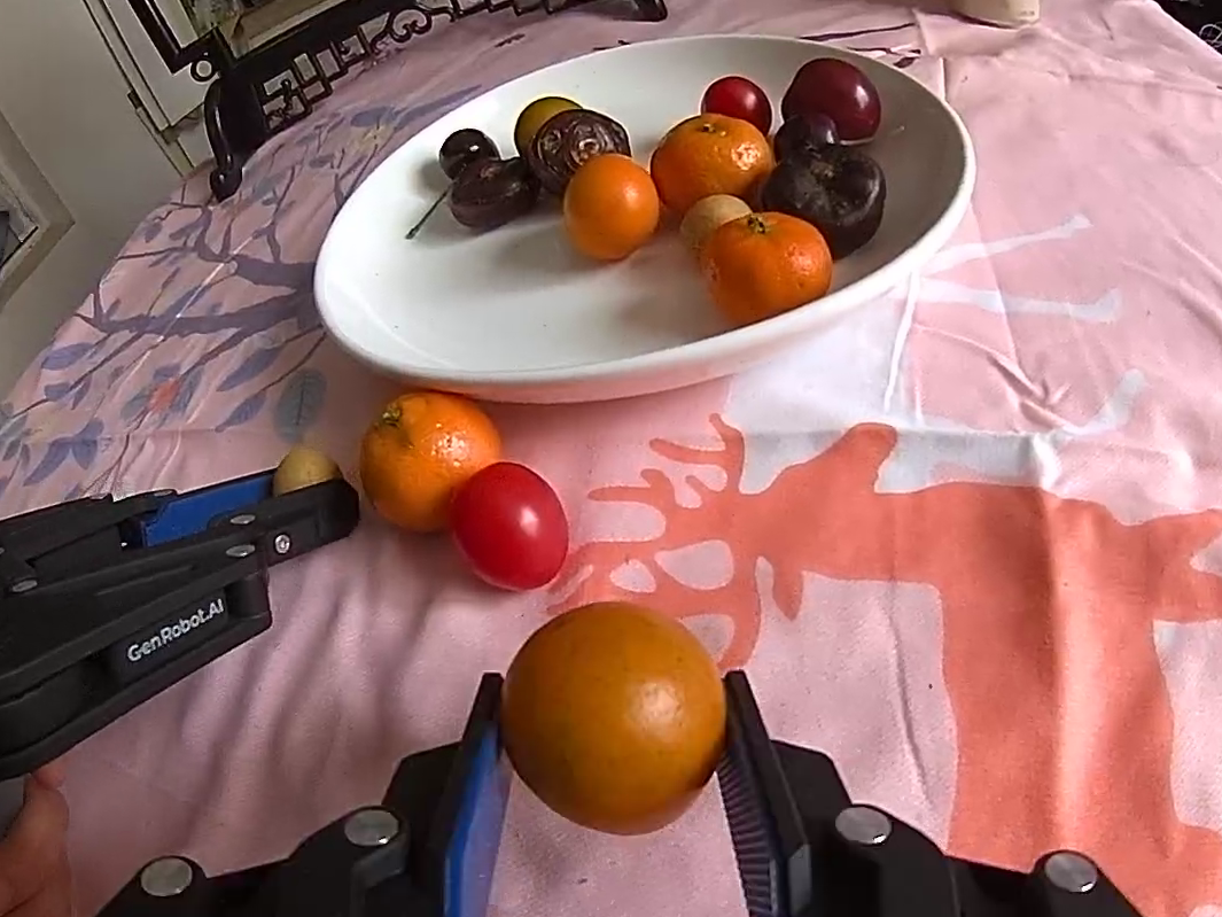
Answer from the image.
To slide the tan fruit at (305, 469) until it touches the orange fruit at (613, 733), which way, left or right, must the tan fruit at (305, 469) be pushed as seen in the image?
right
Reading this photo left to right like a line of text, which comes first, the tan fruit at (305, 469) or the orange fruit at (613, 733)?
the tan fruit
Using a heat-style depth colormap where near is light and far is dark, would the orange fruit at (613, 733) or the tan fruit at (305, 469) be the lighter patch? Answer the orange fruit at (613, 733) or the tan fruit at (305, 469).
the orange fruit
